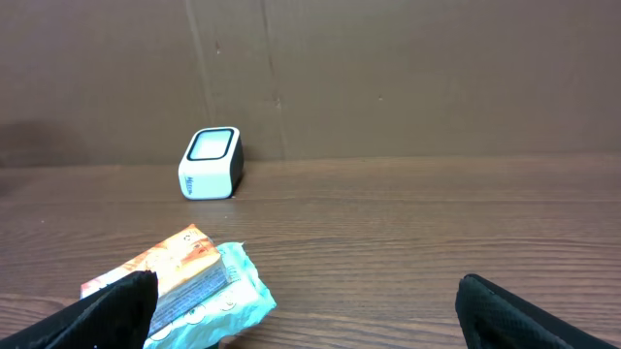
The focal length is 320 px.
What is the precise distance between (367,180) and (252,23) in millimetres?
338

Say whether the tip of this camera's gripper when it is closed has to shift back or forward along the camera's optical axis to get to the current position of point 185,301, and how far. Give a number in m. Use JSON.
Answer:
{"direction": "forward", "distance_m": 0.093}

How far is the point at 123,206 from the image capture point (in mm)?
541

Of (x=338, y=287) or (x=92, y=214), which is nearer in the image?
(x=338, y=287)

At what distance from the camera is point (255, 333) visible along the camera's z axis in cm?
29.2

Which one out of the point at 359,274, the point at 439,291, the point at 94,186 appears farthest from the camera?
the point at 94,186

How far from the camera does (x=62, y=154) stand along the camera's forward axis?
0.757 meters

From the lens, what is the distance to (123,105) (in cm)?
66.6

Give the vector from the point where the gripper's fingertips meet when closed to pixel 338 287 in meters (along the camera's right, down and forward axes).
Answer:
(0.032, 0.086, 0.237)

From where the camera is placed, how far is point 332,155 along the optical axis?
0.632 meters

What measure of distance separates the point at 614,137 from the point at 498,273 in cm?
41.5

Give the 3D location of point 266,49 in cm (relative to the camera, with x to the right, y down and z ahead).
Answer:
(-7.4, -22.1, 56.3)

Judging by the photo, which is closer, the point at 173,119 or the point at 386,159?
the point at 386,159

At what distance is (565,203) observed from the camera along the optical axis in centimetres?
42.4

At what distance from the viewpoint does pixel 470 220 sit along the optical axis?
0.410 metres

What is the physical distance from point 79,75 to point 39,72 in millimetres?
99

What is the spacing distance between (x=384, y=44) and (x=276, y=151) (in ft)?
0.943

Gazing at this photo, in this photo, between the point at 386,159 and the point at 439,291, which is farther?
the point at 386,159

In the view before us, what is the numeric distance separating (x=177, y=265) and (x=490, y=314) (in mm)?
168

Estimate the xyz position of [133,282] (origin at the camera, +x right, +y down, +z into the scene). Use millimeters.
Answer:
(-47, 30, 85)

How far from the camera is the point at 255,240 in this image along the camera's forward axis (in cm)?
41.7

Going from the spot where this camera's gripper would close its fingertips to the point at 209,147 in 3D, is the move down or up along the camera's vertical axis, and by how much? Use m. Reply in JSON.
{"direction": "up", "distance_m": 0.079}

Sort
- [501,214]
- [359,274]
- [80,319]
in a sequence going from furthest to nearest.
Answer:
1. [501,214]
2. [359,274]
3. [80,319]

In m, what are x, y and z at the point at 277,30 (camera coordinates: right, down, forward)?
(-0.052, -0.248, 0.545)

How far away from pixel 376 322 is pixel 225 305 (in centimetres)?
15.9

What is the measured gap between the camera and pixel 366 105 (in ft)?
1.892

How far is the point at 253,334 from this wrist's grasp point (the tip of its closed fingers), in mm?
232
